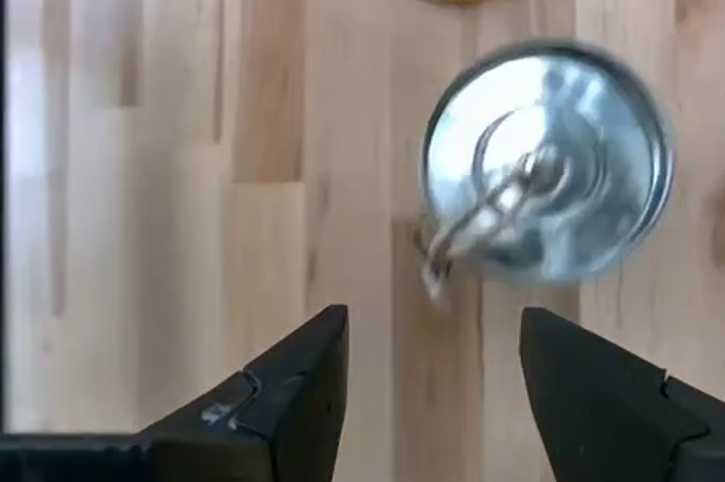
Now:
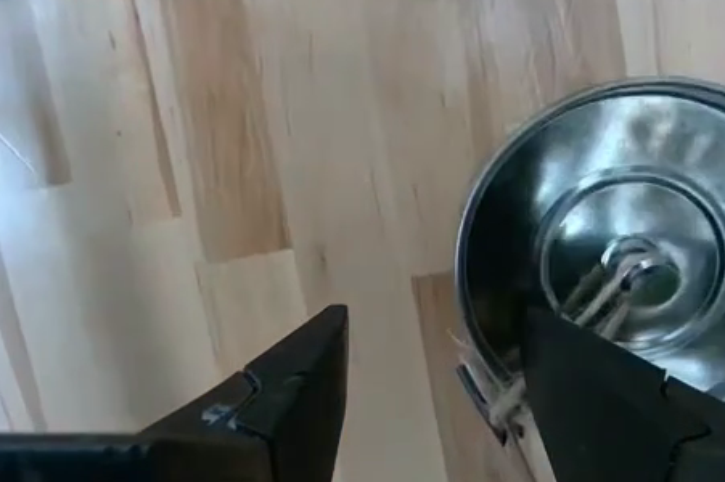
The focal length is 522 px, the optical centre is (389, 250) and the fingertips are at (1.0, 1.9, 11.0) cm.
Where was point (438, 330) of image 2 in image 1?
[407, 269]
